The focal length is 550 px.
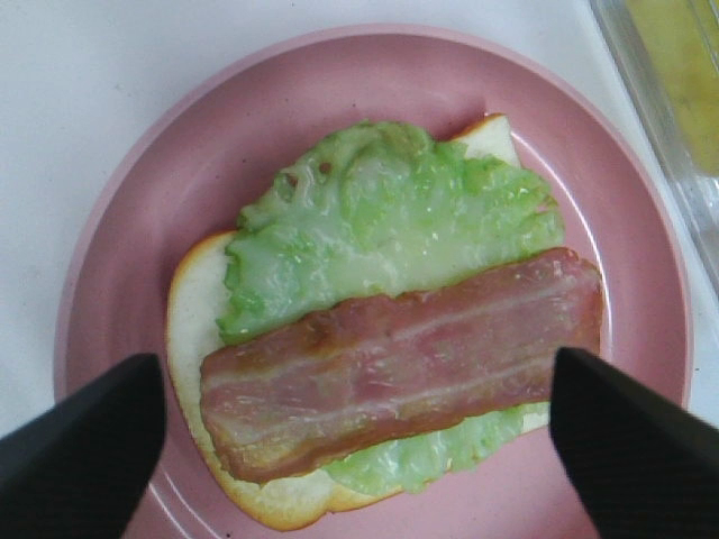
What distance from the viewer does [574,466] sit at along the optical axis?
0.11m

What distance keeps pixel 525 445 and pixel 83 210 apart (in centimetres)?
17.9

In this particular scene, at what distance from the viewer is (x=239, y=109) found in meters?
0.17

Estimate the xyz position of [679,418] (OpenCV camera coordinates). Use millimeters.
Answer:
(51, 28, 89)

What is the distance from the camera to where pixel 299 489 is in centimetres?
17.1

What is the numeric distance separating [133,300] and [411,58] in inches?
4.69

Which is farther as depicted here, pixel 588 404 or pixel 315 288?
pixel 315 288

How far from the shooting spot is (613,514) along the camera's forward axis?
97 mm

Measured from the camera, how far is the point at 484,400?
180 mm

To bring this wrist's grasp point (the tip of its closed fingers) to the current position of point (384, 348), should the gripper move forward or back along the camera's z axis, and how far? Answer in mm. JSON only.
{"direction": "forward", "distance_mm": 53}

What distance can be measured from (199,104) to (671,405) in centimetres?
13.7

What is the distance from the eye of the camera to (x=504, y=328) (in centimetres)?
18.3

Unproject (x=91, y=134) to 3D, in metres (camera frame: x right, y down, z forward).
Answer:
(-0.086, -0.036, 0.181)

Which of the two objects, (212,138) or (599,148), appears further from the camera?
(599,148)

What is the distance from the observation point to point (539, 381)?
0.19 m

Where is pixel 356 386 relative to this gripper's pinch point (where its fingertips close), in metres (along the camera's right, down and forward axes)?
(0.000, 0.011, 0.048)

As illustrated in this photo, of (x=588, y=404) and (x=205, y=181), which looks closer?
(x=588, y=404)

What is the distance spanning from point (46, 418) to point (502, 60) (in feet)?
0.54

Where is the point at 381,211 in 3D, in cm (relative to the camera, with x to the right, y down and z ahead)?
(0.8, -1.1, 17.6)

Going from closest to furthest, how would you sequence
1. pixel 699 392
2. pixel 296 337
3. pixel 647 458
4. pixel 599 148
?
pixel 647 458
pixel 296 337
pixel 599 148
pixel 699 392

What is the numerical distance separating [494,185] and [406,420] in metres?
0.08

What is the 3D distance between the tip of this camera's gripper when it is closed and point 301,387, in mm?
47

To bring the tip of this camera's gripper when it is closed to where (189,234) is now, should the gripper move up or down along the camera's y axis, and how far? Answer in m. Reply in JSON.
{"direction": "up", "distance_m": 0.035}

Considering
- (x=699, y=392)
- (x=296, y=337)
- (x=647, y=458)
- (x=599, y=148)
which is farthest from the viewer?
(x=699, y=392)

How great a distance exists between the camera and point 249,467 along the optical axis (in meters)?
0.16

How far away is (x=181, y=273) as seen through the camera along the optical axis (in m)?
0.17

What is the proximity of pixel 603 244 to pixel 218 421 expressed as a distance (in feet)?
0.51
